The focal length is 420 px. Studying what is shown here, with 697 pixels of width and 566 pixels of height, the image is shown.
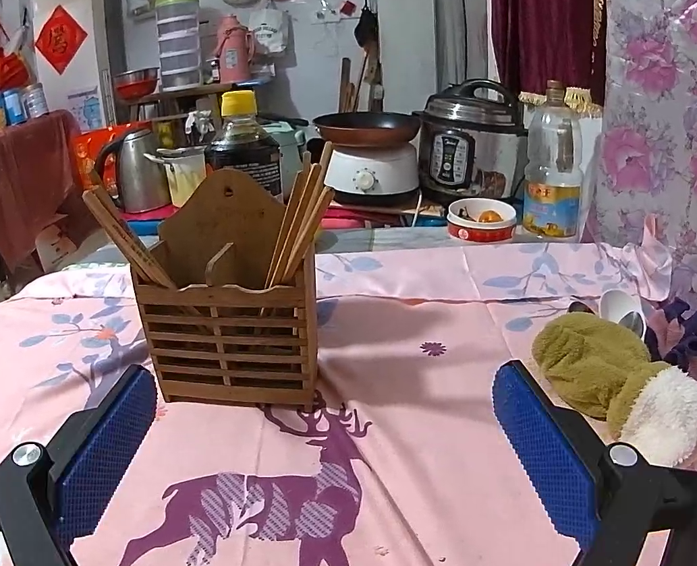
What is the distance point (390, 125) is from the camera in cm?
97.4

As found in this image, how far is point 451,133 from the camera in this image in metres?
0.843

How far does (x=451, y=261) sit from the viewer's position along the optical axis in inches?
23.39

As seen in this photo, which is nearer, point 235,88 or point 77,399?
point 77,399

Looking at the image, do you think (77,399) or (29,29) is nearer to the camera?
(77,399)

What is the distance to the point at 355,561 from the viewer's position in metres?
0.210

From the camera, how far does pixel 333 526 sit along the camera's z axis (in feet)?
0.770

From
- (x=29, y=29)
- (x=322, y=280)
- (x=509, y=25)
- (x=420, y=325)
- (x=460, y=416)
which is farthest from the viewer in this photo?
(x=29, y=29)

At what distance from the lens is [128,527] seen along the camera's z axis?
21.7 cm

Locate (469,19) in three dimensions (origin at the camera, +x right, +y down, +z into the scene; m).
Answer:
(0.681, -1.412, 1.854)

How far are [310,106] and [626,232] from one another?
2106mm

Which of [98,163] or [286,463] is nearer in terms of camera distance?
[286,463]

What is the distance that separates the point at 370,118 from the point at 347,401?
0.830m

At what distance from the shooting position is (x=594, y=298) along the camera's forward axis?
0.483 m

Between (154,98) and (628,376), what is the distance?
7.523ft

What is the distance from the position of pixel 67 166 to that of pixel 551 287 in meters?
2.184

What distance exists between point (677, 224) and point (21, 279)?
2.355 metres

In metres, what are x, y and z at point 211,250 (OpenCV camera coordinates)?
(-0.121, -0.028, 0.354)

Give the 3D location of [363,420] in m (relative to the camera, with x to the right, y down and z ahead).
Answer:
(0.013, 0.112, 0.324)

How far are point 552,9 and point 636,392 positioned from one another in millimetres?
818

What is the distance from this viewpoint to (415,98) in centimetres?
209.9

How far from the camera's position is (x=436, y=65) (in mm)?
1998

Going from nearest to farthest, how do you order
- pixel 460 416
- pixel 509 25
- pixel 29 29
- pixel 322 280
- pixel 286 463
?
1. pixel 286 463
2. pixel 460 416
3. pixel 322 280
4. pixel 509 25
5. pixel 29 29
